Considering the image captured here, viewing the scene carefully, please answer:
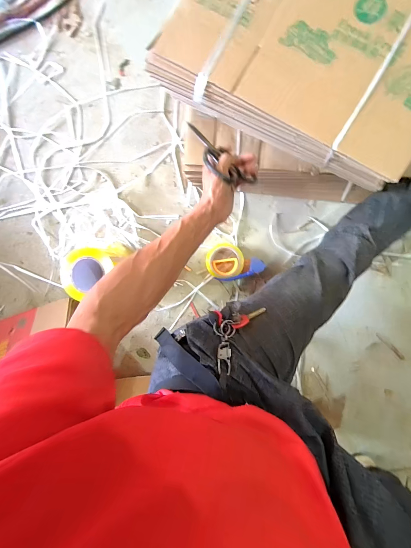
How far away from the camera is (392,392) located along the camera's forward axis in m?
0.743

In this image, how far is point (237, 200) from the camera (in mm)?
755

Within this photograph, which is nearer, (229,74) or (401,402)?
(229,74)

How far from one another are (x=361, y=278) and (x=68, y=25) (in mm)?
1137

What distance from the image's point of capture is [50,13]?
29.53 inches

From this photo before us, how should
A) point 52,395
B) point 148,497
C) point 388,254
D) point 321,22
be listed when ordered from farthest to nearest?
point 388,254 > point 321,22 > point 52,395 > point 148,497

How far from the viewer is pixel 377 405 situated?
2.457 ft

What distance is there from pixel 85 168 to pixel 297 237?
0.676 metres

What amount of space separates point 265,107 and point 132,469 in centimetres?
56.9

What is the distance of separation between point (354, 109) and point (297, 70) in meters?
0.128

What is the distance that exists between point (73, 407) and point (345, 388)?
0.787 metres

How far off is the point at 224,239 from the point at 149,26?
0.648m

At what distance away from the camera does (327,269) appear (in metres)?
0.504

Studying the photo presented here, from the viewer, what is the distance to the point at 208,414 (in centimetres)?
32.3

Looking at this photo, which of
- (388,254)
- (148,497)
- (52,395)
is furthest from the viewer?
(388,254)

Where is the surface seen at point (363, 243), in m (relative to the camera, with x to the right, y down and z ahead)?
(0.320, -0.061, 0.521)

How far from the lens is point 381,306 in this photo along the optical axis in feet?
2.425

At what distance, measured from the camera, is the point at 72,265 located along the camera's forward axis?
2.000 feet

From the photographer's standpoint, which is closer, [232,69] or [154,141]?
[232,69]

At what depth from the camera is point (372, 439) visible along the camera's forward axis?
751 mm

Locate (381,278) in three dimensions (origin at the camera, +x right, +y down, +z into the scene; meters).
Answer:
(0.503, 0.012, 0.735)

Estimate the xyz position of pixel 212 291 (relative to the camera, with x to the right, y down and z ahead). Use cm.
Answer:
(2.1, 5.3, 78.8)
